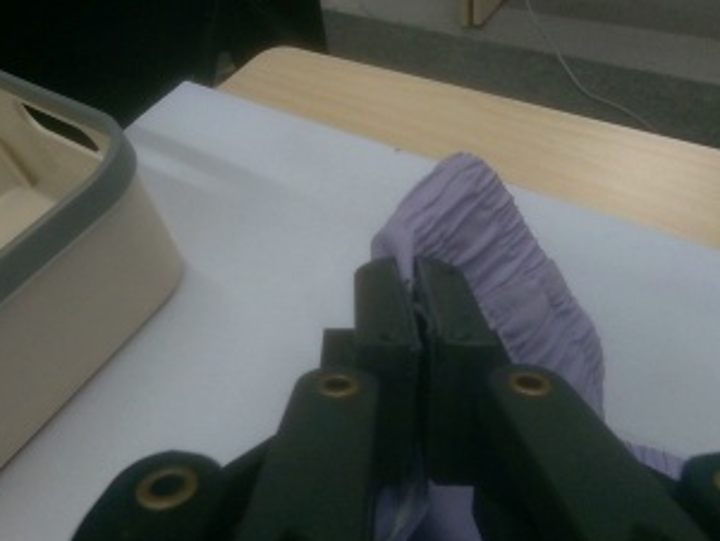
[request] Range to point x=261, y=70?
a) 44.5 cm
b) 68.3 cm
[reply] a
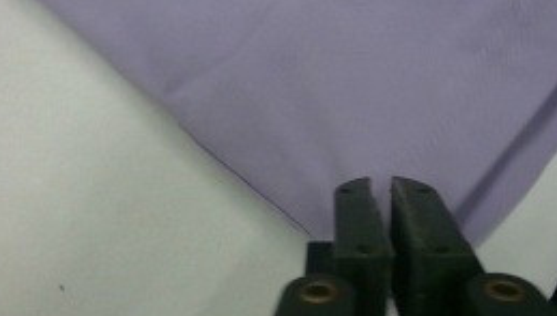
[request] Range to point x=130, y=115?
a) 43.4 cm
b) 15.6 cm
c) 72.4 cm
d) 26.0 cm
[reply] b
